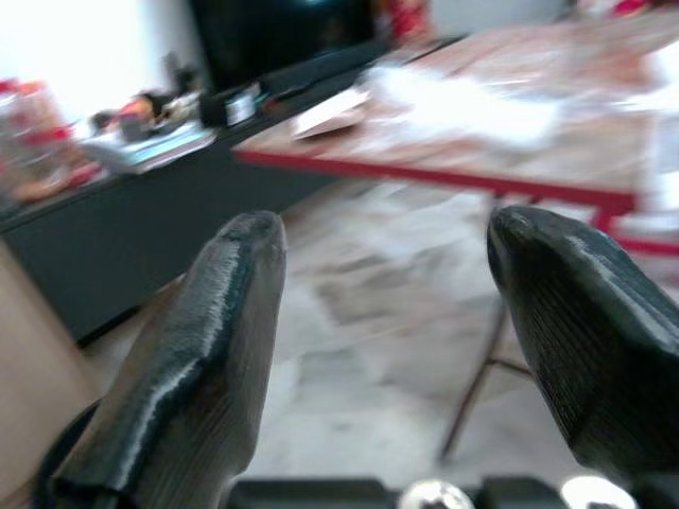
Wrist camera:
Is the camera closer to the surface at (273,222) than to the surface at (437,452)?
Answer: yes
What's the camera depth reading for the surface at (45,129)?
Answer: Depth: 104.4 centimetres.
How much distance lies between the surface at (437,452) and the surface at (45,129), point to point?
Answer: About 116.9 centimetres.
Depth difference? the surface at (482,368) vs. the surface at (639,119).
Answer: Roughly 49.0 centimetres farther from the camera.
What is the distance between the camera and the surface at (525,481)?
Answer: Roughly 5.0 centimetres from the viewpoint.
What's the range from the camera to the surface at (115,142)?
Answer: Approximately 113.0 centimetres.
What's the length of the vector from the surface at (525,481) to the surface at (273,222)?
Answer: They're about 5.8 centimetres apart.
How far is the surface at (639,119) located from the surface at (482,368)?
Answer: Estimated: 61.7 centimetres.
